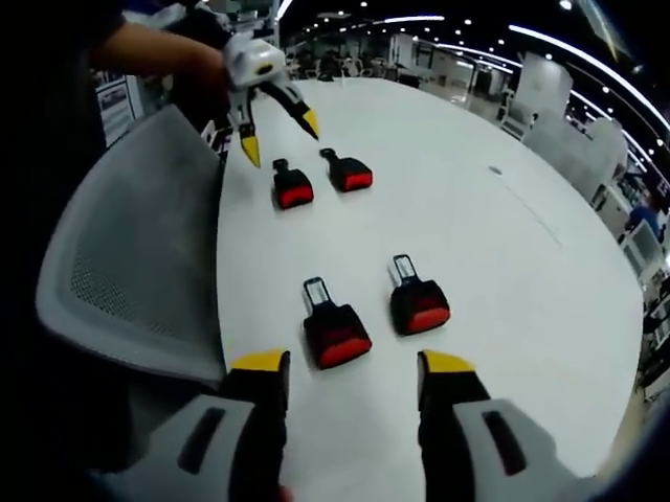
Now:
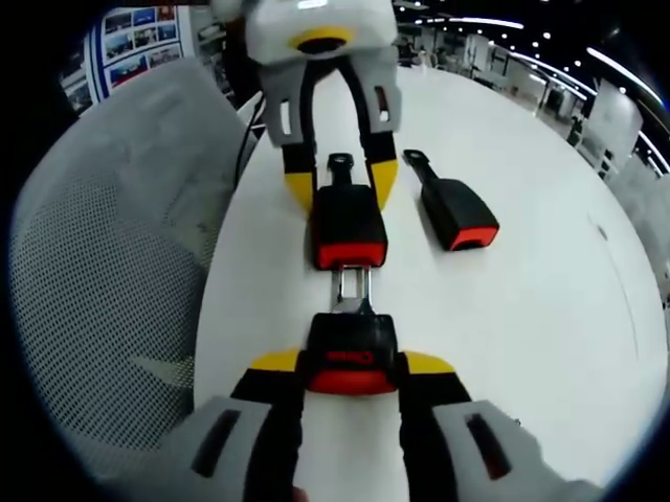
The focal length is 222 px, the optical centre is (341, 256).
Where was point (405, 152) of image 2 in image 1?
[321, 150]
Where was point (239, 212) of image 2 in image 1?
[228, 199]
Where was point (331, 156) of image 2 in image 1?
[274, 161]
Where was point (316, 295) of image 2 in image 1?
[280, 221]
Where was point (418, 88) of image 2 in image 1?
[337, 98]
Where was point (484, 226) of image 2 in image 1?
[362, 173]
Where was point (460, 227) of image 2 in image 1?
[346, 176]
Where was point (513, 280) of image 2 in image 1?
[392, 199]
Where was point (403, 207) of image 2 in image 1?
[320, 178]
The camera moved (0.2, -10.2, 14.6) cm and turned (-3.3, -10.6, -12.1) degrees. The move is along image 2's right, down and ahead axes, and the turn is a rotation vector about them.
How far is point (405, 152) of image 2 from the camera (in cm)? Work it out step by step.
Match in image 1: (321, 150)
Lens distortion: too large to triangulate
Depth ≈ 25.0 cm
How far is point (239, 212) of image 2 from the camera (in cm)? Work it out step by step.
Match in image 1: (228, 199)
Lens distortion: too large to triangulate
Depth ≈ 20.1 cm
